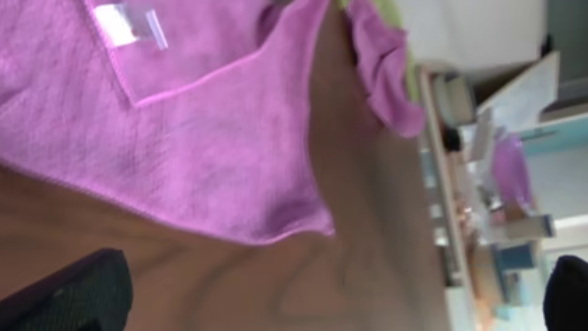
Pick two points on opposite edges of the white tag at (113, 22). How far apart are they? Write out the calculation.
True span: about 2.4 cm
Edges: (106, 4), (123, 45)
Apparent span = sqrt((123 - 106)^2 + (45 - 4)^2) = 44 px
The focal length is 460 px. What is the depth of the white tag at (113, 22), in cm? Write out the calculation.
Depth = focal length * true span / apparent span = 460 * 2.4 / 44 = 25.1 cm
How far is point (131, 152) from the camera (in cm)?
23.4
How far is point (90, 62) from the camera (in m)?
0.23
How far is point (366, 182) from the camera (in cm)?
62.1
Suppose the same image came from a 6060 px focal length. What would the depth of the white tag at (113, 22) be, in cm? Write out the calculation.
Depth = focal length * true span / apparent span = 6060 * 2.4 / 44 = 330.5 cm
